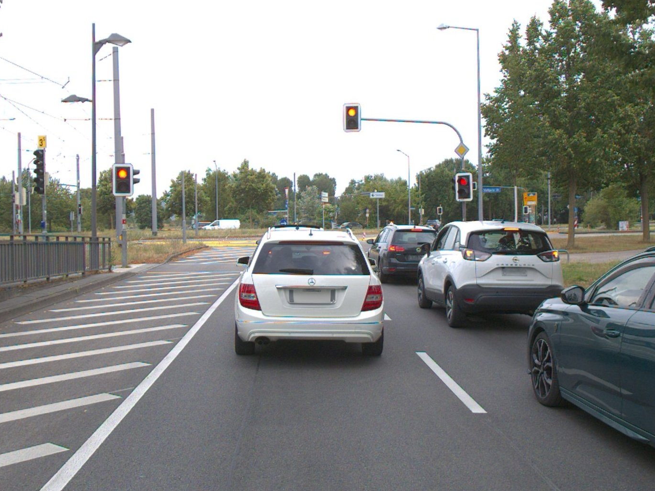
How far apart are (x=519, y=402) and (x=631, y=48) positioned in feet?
23.6

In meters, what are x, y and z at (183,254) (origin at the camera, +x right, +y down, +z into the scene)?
(-5.84, 0.35, 31.18)

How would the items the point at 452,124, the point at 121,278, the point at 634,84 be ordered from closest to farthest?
the point at 634,84 → the point at 121,278 → the point at 452,124

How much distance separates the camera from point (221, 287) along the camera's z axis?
58.6ft

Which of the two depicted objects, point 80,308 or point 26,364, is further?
point 80,308

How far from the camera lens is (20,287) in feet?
47.7

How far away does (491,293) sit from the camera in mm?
11373

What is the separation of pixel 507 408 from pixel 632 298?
1596 mm

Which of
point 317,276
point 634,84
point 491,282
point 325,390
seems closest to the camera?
point 325,390

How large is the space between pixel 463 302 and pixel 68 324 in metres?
5.94

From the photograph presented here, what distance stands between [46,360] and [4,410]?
92.3 inches

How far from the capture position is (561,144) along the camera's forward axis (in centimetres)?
3366

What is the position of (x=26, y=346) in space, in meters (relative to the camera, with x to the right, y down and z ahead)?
(-3.75, 1.20, 9.54)

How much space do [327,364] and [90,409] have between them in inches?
113

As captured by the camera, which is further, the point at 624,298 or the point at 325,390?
the point at 325,390

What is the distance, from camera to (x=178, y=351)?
30.5ft

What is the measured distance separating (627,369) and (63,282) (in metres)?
13.8

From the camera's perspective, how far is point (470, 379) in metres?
7.90

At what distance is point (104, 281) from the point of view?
59.2ft

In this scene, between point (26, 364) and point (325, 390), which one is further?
point (26, 364)

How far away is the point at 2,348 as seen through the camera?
31.2 feet

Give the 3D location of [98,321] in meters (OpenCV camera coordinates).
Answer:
(-3.60, 1.14, 12.05)

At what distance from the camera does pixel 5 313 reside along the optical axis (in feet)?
38.7
